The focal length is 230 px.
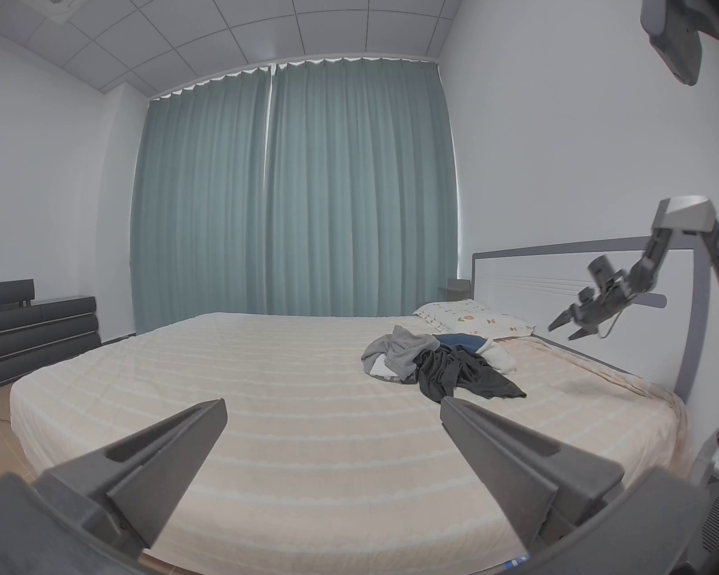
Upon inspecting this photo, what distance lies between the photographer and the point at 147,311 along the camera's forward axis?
1888 mm

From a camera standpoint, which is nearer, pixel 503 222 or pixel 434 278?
pixel 503 222

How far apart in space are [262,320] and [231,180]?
1.378 m

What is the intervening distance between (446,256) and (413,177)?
2.444 feet

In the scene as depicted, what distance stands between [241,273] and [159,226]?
111.8 centimetres

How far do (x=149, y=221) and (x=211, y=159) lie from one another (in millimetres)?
962

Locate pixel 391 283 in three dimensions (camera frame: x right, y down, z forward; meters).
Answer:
(0.274, -0.030, 1.962)

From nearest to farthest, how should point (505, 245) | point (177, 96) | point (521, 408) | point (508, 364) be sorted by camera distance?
1. point (521, 408)
2. point (508, 364)
3. point (505, 245)
4. point (177, 96)

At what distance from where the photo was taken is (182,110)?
67.83 inches

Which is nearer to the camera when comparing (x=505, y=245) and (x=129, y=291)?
(x=505, y=245)

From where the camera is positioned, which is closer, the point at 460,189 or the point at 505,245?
the point at 505,245

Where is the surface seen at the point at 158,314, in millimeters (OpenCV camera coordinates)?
(-2096, 286, 1899)

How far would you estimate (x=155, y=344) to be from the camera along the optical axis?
792 mm

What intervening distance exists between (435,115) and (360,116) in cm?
71.4

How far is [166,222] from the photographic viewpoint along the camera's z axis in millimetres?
1829

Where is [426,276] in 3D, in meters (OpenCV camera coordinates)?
(0.585, -0.098, 2.022)

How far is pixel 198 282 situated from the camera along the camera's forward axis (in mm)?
1896

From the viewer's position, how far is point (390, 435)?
43.2cm

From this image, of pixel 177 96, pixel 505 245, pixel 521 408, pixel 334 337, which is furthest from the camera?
pixel 177 96

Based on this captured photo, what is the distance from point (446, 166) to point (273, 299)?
76.91 inches

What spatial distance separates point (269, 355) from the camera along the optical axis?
827mm

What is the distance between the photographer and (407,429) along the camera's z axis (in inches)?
17.84

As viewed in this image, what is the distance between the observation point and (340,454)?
1.222 feet
